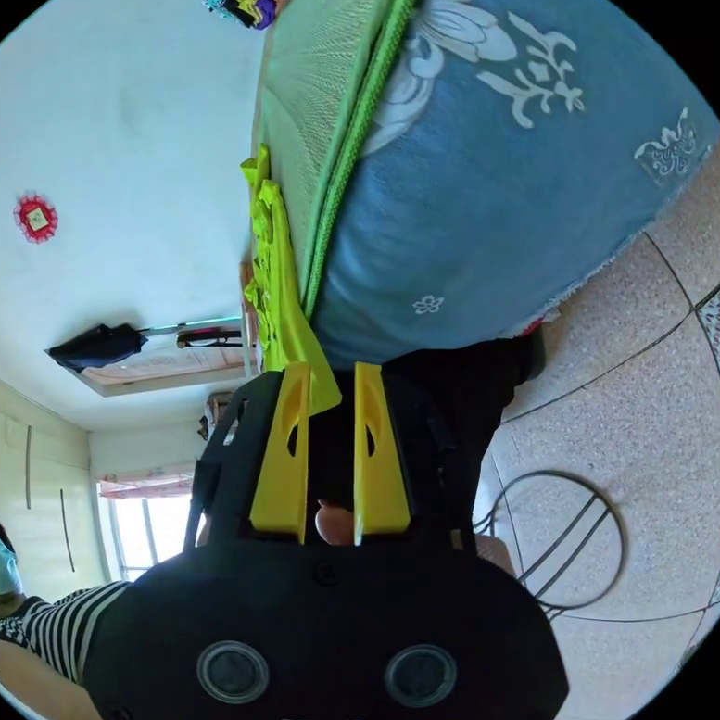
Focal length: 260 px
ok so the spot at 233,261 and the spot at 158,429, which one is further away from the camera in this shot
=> the spot at 158,429
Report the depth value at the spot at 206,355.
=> 2.93 m
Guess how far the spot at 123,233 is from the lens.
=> 1.21 m
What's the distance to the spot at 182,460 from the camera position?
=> 3.81 m
